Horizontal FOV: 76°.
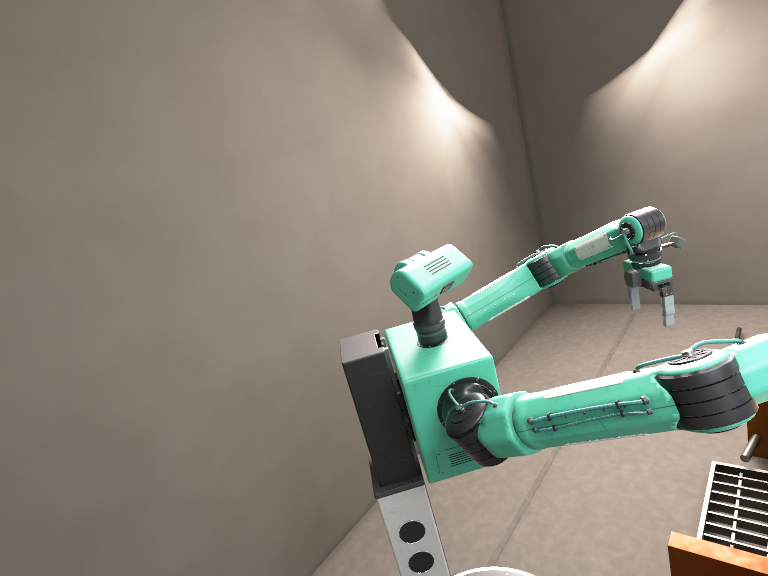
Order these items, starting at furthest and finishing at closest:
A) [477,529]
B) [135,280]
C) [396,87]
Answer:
1. [396,87]
2. [477,529]
3. [135,280]

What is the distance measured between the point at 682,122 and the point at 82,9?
136.13 inches

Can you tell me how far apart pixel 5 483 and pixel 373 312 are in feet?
5.315

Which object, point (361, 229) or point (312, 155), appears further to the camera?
point (361, 229)

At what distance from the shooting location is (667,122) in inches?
132.33

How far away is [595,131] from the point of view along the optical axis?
3654mm

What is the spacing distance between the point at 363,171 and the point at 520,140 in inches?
76.92

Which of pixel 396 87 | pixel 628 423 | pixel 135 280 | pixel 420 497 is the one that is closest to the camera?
pixel 628 423

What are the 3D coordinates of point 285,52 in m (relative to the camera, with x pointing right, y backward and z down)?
(-0.432, -2.153, -1.033)

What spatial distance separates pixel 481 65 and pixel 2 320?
3210 millimetres

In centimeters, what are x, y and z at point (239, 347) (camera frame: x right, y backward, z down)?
(-57.8, -196.1, 23.8)

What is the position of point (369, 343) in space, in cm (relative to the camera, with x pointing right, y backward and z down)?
(-3.4, -115.0, 13.0)

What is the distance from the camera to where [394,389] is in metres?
1.119

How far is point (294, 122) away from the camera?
86.09 inches

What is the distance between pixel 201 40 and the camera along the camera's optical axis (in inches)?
72.86

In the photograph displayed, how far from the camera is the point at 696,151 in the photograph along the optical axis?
10.908ft

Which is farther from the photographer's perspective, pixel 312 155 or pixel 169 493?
pixel 312 155

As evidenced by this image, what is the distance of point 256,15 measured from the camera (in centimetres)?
204.0

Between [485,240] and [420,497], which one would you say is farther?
[485,240]

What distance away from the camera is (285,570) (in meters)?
2.122

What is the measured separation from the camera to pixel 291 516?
215.0 centimetres

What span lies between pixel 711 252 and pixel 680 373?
3451 millimetres

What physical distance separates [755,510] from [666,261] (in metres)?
2.152
